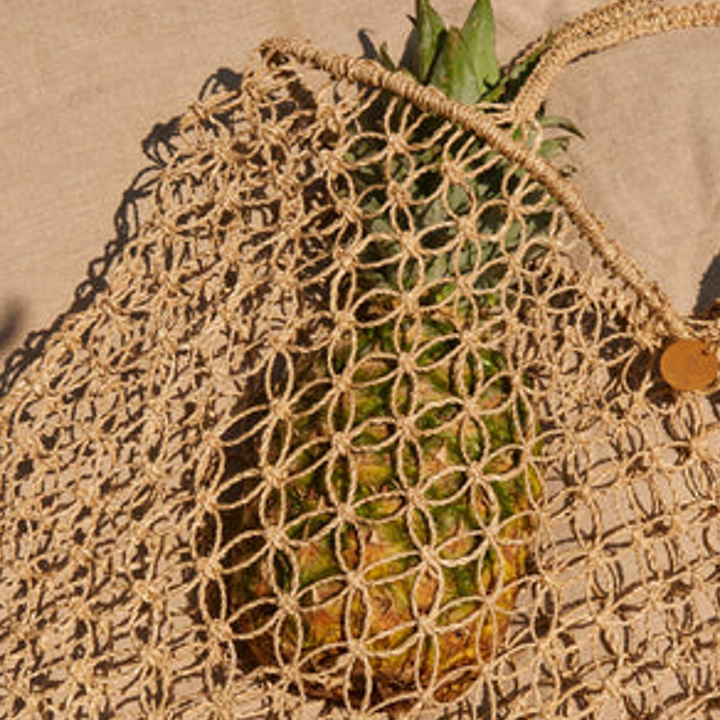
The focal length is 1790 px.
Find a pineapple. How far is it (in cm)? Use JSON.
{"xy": [346, 459], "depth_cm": 67.3}
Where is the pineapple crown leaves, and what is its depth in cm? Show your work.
Pixel: (469, 62)
Edge pixels: (410, 18), (580, 134)
Size in the image = sqrt((580 - 410)^2 + (134 - 18)^2) = 206 px
Physical size: about 8.1 cm
Depth = focal length * physical size / size in the image = 1790 * 8.1 / 206 = 70.4 cm
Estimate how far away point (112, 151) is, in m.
0.80
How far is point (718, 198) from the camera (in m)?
0.79
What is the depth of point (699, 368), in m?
0.69
